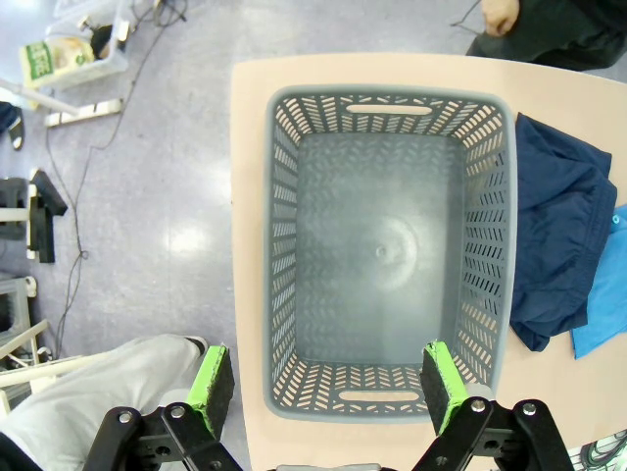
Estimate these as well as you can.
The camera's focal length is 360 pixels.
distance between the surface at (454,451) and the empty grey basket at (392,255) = 0.339m
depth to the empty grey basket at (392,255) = 0.407m
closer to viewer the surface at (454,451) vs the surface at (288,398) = The surface at (454,451)
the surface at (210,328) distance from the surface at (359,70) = 1.168m
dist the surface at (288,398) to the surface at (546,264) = 0.317m
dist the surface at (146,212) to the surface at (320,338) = 1.163m
